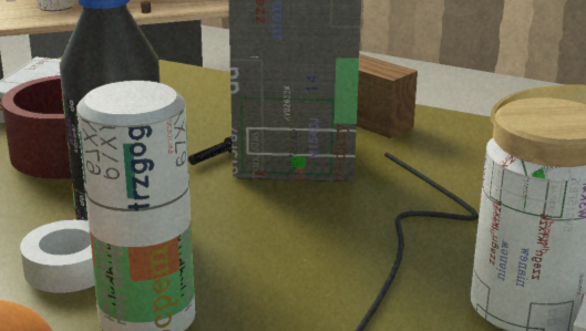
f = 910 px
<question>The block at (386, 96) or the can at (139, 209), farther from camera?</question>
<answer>The block.</answer>
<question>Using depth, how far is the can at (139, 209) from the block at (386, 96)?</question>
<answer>32.4 cm.</answer>
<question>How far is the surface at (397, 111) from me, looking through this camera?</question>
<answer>72.7 cm.</answer>
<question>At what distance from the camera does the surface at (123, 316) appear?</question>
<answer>47.1 cm.</answer>
